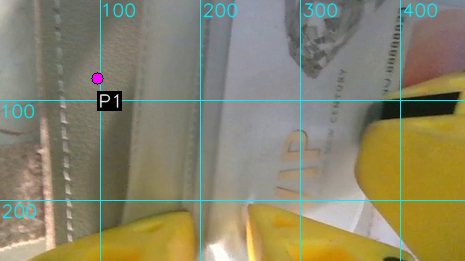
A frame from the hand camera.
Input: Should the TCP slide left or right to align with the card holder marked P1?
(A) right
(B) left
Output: (B) left
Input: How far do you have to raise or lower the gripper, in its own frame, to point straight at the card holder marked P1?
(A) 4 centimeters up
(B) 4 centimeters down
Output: (A) 4 centimeters up
